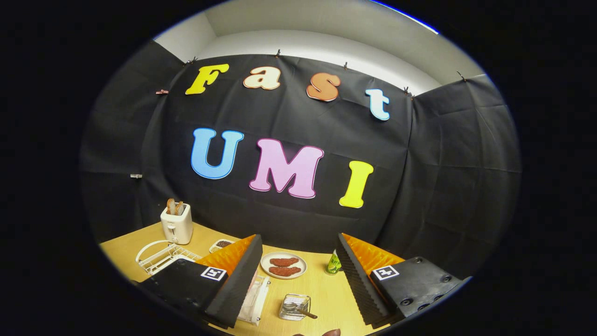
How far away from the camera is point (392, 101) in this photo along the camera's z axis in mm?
781

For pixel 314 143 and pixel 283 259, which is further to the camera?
pixel 314 143

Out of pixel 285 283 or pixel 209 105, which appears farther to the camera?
pixel 209 105

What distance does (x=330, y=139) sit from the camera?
2.482ft

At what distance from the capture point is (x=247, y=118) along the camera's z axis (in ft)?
2.35

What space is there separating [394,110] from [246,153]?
0.95 meters

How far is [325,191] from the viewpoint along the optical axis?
30.14 inches

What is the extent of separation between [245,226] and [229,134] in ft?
1.85

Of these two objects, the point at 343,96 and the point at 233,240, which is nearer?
the point at 233,240

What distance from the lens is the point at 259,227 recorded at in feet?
2.45

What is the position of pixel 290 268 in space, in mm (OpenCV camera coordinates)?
(-50, 445, 514)

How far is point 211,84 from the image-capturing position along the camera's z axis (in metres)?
0.68

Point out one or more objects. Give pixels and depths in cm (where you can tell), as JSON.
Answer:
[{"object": "white wire dish rack", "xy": [161, 256]}, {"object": "small dish", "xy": [221, 244]}, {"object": "round pale plate", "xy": [283, 265], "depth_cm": 52.8}, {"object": "clear plastic packet", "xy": [254, 298]}, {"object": "wooden table", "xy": [326, 294]}, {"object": "small clear square basket", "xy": [295, 306]}]

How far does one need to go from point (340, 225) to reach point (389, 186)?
0.39 metres

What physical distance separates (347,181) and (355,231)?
1.137 ft

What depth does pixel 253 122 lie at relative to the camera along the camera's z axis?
2.370ft

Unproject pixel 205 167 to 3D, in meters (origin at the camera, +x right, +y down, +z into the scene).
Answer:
(-0.530, -0.040, 0.715)

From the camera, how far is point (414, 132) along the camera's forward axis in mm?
803
